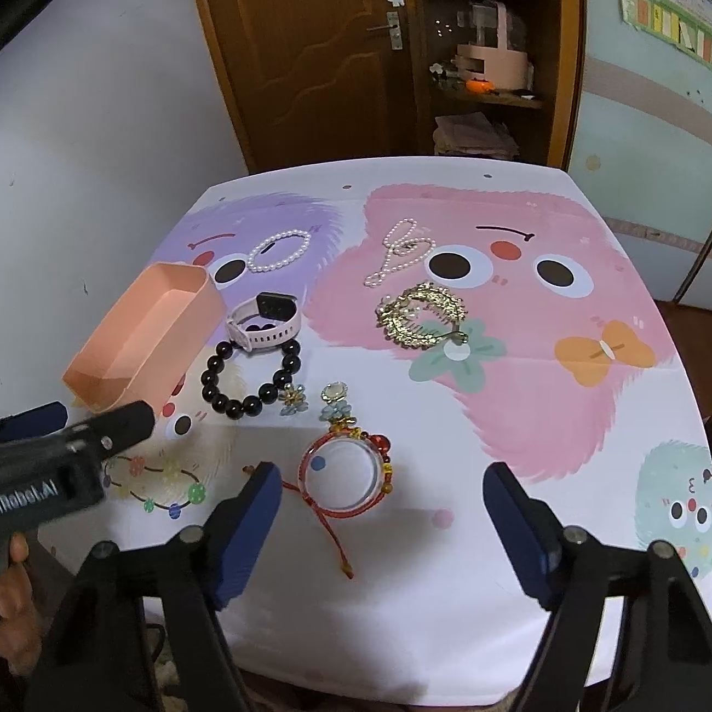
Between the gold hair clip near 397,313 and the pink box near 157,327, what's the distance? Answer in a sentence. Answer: The 3D distance between the gold hair clip near 397,313 and the pink box near 157,327 comes to 26.5cm.
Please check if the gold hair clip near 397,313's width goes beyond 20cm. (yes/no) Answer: No
